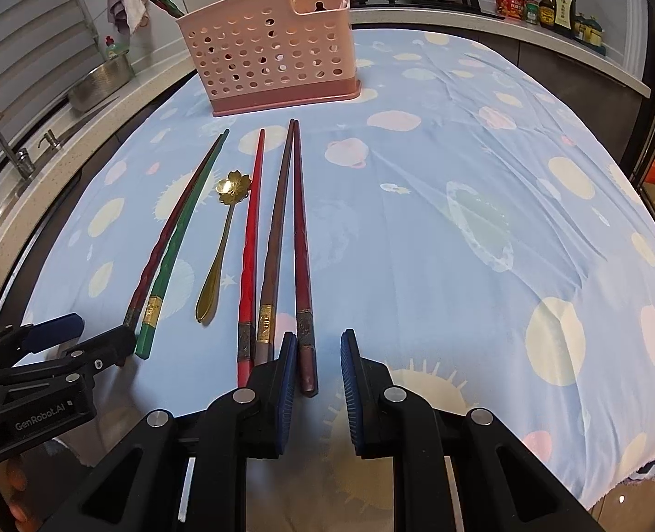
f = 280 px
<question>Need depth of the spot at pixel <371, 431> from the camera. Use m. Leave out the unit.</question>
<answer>0.063</answer>
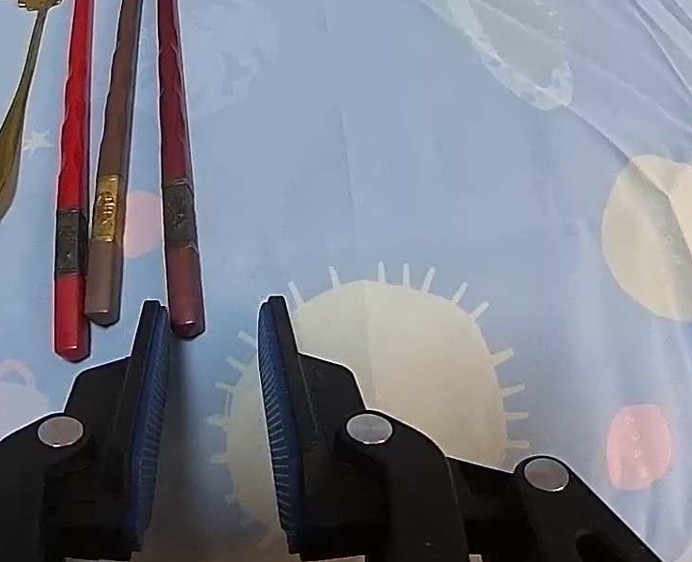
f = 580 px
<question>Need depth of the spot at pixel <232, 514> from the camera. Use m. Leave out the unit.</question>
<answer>0.114</answer>
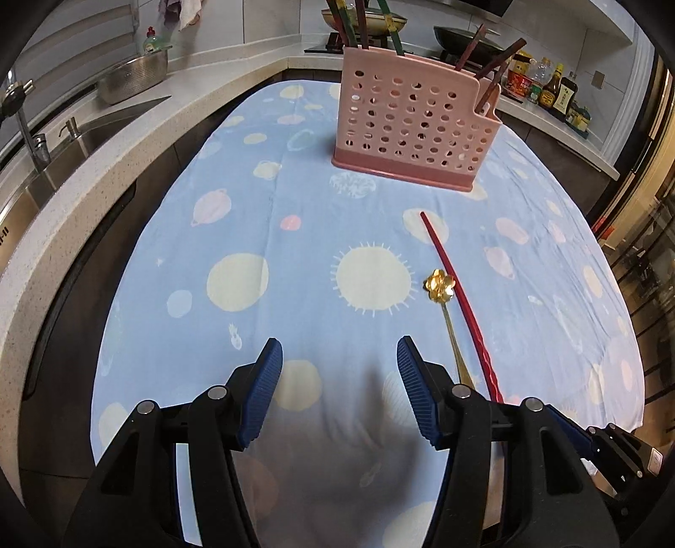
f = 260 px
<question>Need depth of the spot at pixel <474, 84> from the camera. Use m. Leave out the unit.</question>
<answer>0.177</answer>
